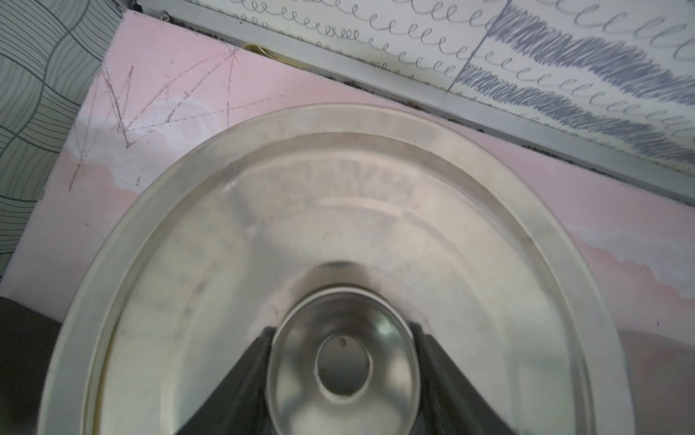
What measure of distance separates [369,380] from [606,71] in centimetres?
26.7

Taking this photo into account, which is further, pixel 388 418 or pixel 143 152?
pixel 143 152

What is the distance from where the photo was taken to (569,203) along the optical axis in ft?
0.78

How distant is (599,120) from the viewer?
0.23 meters

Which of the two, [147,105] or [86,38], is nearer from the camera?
[147,105]

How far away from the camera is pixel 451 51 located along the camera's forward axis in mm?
219

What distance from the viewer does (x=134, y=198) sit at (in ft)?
0.79

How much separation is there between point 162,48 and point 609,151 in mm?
481

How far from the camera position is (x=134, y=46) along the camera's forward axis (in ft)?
0.84

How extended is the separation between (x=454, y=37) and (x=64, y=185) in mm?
389

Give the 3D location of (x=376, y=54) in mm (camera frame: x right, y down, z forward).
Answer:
(35, -154, 255)

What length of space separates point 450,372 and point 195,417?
71mm

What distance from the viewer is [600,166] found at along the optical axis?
0.832 ft

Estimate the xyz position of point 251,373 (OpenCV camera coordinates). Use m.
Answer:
(-0.030, 0.050, 0.080)

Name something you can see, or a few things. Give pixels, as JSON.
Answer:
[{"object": "round steel lid", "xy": [339, 211]}]

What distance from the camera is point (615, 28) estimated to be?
15.9 centimetres

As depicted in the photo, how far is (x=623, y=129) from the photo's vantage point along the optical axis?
0.754 feet

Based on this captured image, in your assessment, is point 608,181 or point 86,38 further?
point 86,38
